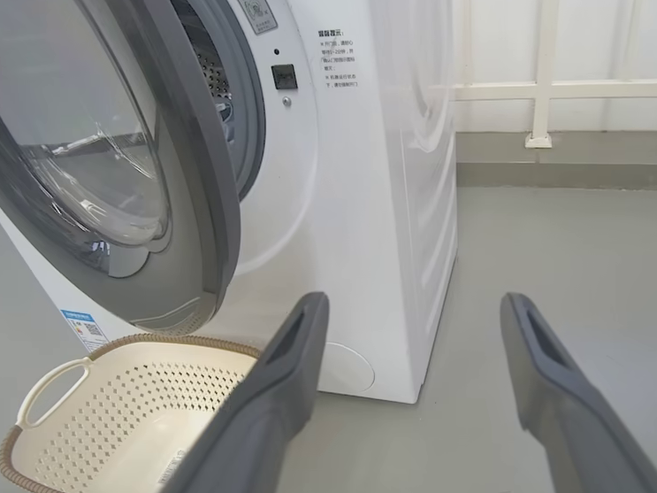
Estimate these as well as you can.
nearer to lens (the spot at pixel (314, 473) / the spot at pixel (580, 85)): spot at pixel (314, 473)
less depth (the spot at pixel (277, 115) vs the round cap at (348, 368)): spot at pixel (277, 115)
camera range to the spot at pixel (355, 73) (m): 0.358
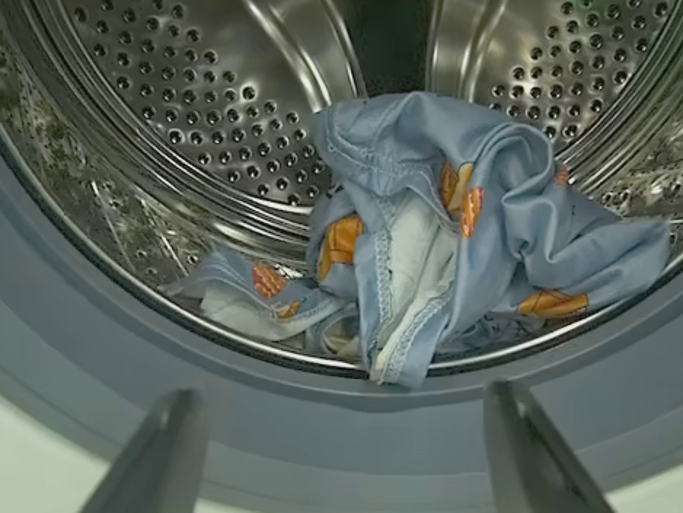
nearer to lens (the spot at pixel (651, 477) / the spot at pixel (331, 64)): spot at pixel (651, 477)
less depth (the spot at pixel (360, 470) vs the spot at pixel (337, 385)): spot at pixel (360, 470)
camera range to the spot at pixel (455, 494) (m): 0.245
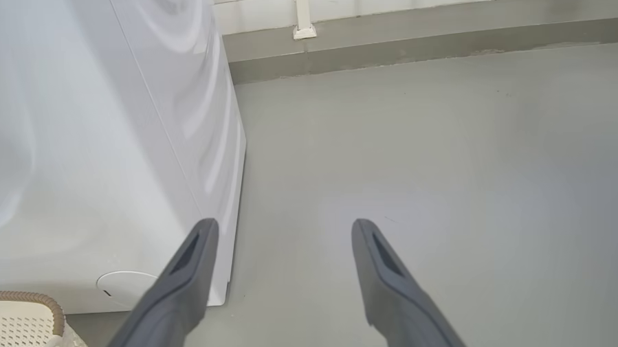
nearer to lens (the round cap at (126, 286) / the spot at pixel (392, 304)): spot at pixel (392, 304)
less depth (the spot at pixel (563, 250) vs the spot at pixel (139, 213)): spot at pixel (139, 213)
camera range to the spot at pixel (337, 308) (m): 0.467
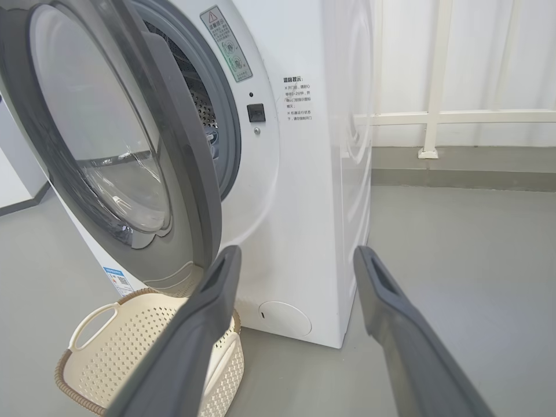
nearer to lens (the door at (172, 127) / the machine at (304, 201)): door
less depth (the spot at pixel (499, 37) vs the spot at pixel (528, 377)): spot at pixel (528, 377)
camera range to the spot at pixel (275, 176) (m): 0.377
